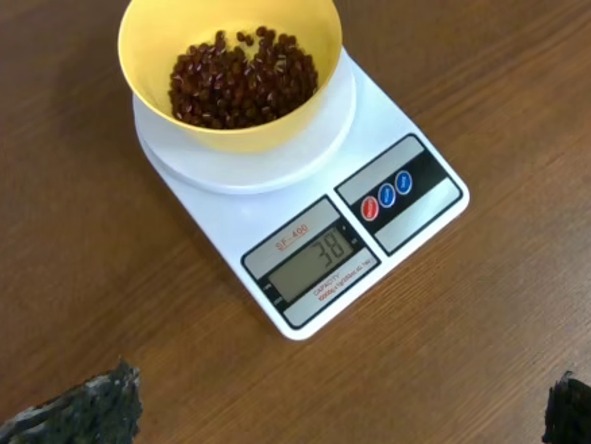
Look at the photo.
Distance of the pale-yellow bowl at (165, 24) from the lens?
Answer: 25.7cm
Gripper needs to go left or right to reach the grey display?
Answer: Left
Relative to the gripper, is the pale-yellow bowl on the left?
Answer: Yes
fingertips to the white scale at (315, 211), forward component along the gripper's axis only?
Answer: 18.6cm
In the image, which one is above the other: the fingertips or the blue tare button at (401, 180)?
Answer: The blue tare button at (401, 180)
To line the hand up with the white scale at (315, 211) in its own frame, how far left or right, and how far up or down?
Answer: 2.2cm left, then 3.1cm down
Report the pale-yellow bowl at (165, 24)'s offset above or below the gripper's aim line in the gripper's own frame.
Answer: 7.5cm up
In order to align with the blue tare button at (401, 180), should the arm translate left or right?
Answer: Right
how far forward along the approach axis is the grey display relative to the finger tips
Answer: 17.1cm
